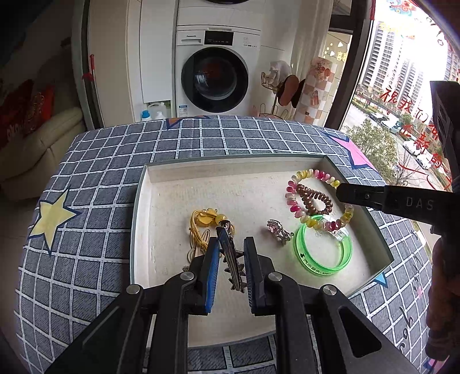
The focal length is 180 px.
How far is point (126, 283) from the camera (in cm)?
14.4
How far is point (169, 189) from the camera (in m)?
0.231
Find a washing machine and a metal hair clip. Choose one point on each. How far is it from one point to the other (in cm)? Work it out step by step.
Washing machine: pixel (216, 61), depth ≈ 91.6 cm
Metal hair clip: pixel (275, 226), depth ≈ 19.1 cm
Gap in the image plane ≈ 93.3 cm
Depth gap = 91.6 − 19.1 = 72.5 cm
Straight-line distance = √(gap in the image plane² + depth gap²) = √(93.3² + 72.5²) = 118.2 cm
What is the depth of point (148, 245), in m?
0.174
